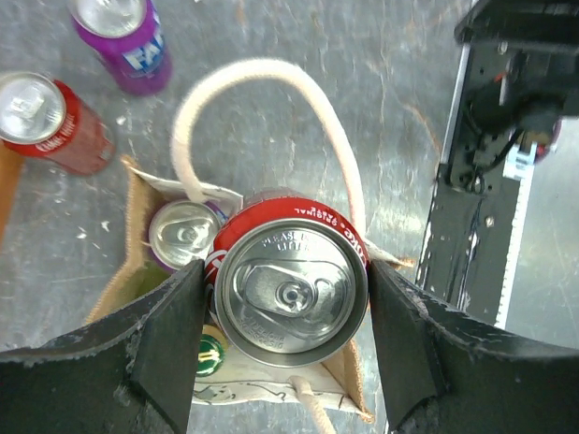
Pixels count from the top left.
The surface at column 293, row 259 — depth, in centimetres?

~12.5 cm

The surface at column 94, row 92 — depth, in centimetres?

~38.2 cm

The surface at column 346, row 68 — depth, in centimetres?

~42.9 cm

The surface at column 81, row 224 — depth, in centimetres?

~37.4 cm

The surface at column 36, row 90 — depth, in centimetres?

~26.8 cm

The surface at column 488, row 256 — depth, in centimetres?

~44.3 cm

